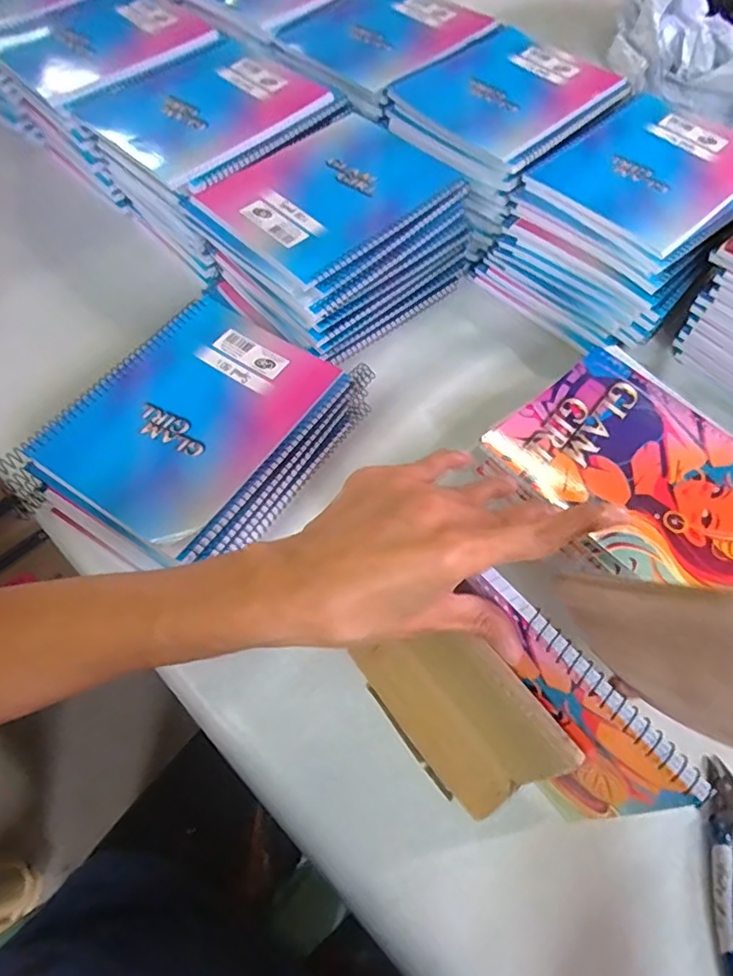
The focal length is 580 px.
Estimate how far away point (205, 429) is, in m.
0.435
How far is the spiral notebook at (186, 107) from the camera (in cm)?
53.8
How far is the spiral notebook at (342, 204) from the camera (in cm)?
50.9
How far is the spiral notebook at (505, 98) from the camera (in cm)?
56.7
